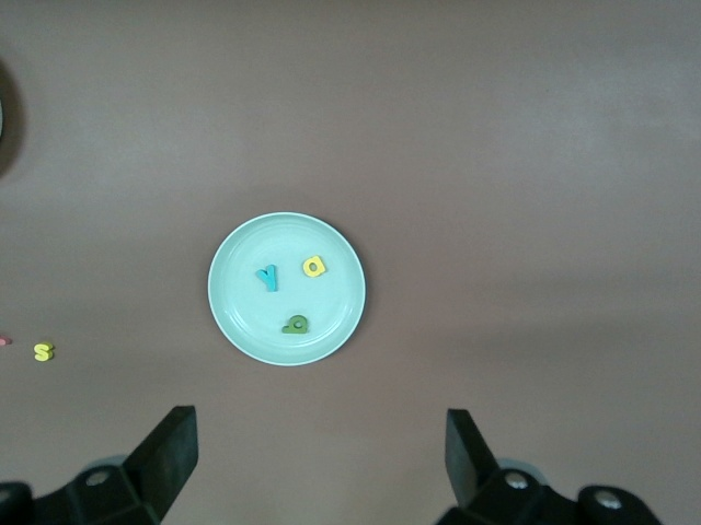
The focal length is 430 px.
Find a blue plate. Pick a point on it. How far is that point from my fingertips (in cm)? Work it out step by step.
Where the fingertips would meet: at (325, 418), depth ≈ 16.4 cm
Blue plate: at (288, 314), depth ≈ 56.0 cm
Ahead = object depth - fingertip depth = 56.0 - 16.4 = 39.6 cm
Right of the fingertips ≈ -7.4 cm
Down from the fingertips ≈ 0.7 cm
Distance = √(ahead² + right² + down²) = √(39.6² + (-7.4)² + 0.7²) = 40.3 cm
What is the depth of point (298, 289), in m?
0.554
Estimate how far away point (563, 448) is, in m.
0.588
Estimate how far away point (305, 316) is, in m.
0.560
